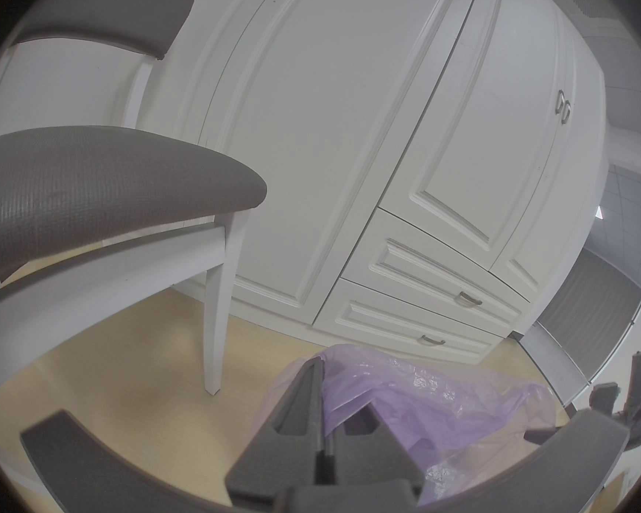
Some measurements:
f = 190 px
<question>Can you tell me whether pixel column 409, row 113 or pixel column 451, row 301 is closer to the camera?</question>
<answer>pixel column 409, row 113</answer>
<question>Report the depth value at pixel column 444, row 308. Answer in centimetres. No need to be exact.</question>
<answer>49 cm</answer>
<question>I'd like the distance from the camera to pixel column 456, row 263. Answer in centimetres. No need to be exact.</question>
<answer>43 cm</answer>
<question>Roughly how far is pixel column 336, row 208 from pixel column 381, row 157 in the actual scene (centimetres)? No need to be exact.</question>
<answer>14 cm</answer>
